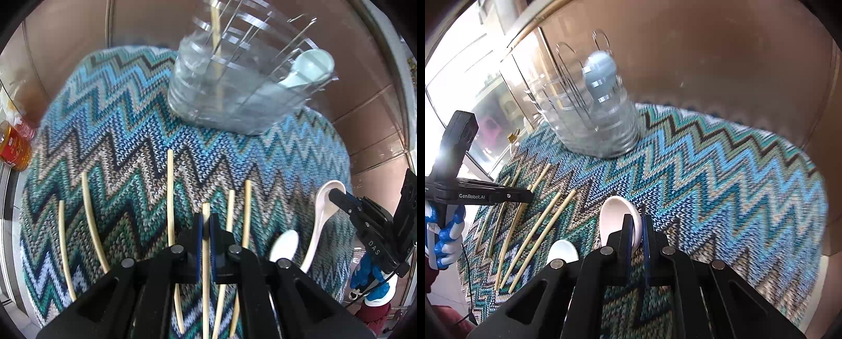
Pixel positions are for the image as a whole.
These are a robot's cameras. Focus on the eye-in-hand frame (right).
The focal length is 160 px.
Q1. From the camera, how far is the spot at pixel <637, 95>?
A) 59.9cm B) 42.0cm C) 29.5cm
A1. C)

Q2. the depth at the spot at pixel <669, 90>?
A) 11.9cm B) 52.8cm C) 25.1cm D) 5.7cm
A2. C)

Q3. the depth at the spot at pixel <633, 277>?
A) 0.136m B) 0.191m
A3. A)

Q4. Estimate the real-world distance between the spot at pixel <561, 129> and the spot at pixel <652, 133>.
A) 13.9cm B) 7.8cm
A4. A)

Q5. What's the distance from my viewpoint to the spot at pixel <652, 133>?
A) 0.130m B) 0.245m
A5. B)

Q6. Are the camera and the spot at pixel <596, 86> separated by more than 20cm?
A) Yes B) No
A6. B)

